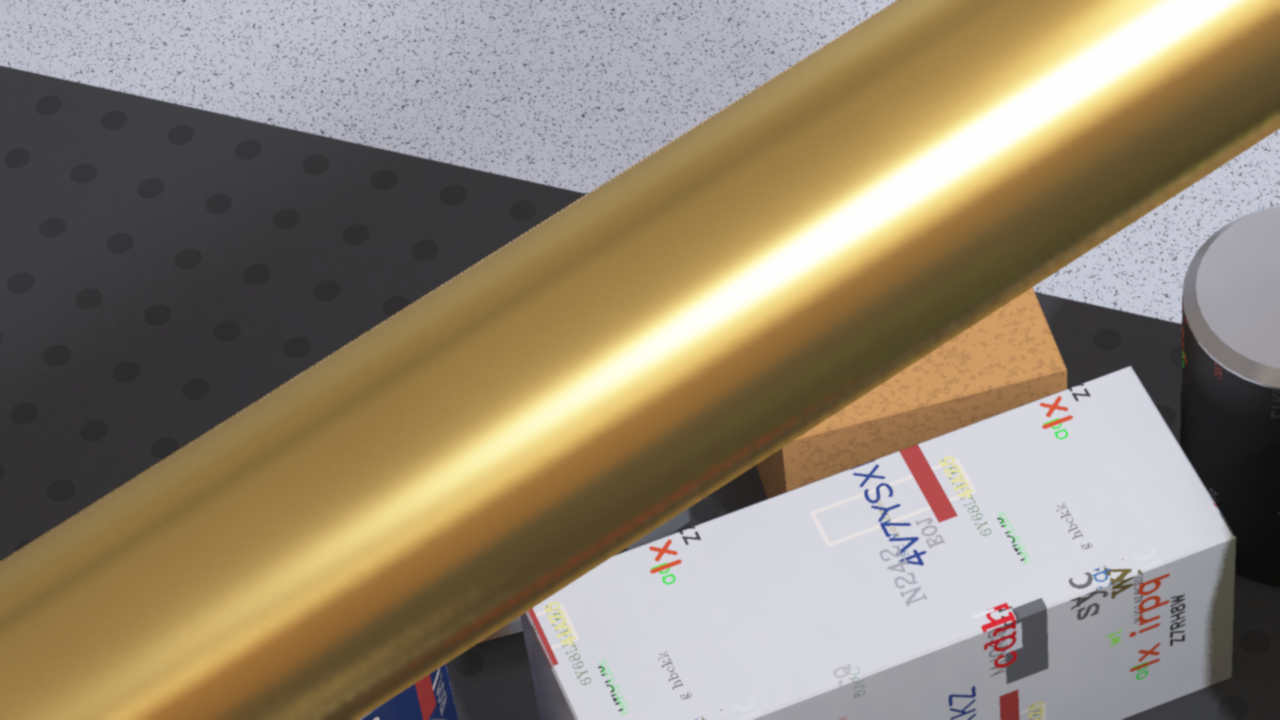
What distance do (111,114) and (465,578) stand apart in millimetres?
875

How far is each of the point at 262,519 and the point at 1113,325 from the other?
31.02 inches

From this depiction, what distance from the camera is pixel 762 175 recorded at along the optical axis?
70.3cm

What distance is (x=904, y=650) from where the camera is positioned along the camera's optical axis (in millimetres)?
1274

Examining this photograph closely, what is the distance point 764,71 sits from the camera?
8.132ft

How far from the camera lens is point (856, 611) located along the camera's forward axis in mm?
1285

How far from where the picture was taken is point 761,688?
1.270m

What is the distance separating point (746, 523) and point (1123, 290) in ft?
3.518

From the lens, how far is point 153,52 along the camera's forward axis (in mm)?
2532

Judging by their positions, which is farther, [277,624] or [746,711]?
[746,711]

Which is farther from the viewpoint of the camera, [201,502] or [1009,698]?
[1009,698]

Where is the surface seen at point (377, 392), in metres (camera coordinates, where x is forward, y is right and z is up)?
(0.694, -0.043, -0.005)

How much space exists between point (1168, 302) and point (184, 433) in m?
1.001

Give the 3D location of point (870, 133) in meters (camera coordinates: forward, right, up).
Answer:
(0.703, 0.038, 0.037)

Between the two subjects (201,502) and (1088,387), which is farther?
(1088,387)

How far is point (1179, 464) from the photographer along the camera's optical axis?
130.8 cm

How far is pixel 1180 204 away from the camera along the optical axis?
7.832 ft

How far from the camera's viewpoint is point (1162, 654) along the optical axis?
1.322m

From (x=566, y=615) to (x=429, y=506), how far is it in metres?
0.608

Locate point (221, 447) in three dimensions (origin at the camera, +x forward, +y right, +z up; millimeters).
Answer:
(698, -68, -14)

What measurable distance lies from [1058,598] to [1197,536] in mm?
48
